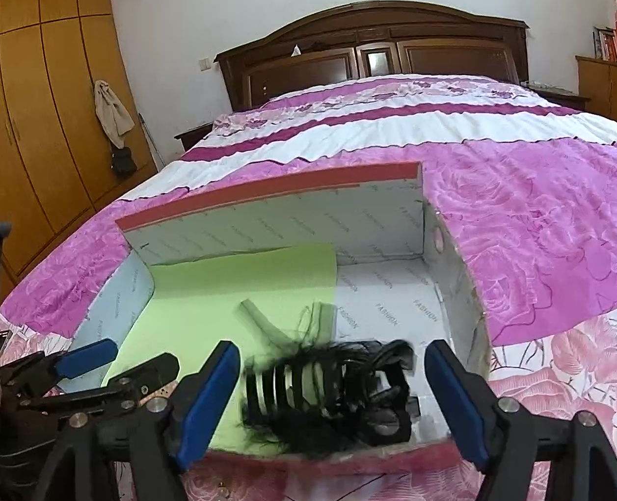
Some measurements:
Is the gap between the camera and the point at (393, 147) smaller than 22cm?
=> no
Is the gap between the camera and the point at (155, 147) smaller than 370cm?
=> yes
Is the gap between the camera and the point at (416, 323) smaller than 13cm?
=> no
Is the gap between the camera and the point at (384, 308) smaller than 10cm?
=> no
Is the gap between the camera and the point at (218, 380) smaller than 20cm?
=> yes
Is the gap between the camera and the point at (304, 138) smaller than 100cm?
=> yes
